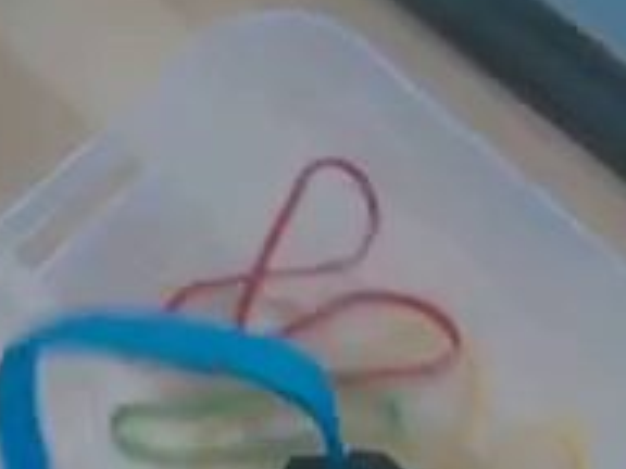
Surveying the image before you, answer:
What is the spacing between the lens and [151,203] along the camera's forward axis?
1.053 ft

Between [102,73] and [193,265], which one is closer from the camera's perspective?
[193,265]

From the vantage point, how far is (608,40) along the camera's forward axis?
360 millimetres

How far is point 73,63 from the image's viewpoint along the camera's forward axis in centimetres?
33.8

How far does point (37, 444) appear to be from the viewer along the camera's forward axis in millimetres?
286

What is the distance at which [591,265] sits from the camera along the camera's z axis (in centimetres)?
33.0

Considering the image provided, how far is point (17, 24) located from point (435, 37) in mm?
134

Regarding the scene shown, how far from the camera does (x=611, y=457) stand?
305mm

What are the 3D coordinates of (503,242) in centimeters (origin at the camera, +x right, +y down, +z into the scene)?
(5.6, 0.3, 32.9)

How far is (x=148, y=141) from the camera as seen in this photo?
32.9 centimetres

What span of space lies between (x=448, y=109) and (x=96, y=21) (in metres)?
0.115

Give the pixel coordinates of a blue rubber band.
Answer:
(44, 464)

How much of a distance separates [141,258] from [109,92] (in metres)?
0.057

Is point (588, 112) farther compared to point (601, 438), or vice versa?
point (588, 112)

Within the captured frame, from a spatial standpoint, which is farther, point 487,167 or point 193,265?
point 487,167

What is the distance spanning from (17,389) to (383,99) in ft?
0.477

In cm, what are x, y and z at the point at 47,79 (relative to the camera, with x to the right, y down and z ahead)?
(-8.4, -4.8, 33.4)

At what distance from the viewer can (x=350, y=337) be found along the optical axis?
12.22 inches
